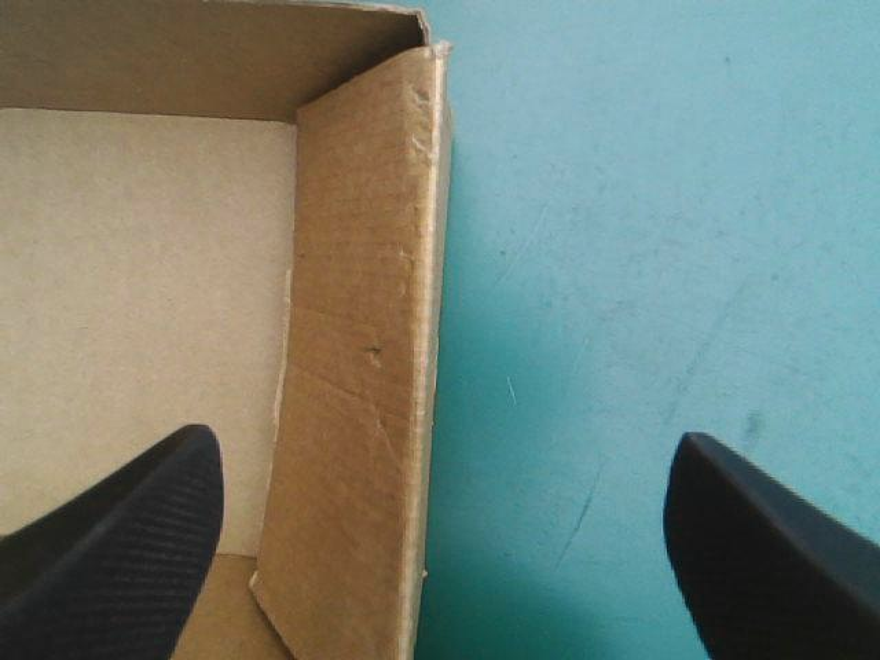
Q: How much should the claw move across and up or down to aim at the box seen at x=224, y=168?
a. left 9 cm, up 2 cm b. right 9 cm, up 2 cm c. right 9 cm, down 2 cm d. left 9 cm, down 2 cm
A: a
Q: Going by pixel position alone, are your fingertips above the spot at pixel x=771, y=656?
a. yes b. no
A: a
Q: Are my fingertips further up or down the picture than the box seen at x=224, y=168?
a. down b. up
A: a
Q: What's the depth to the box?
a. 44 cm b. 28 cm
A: b
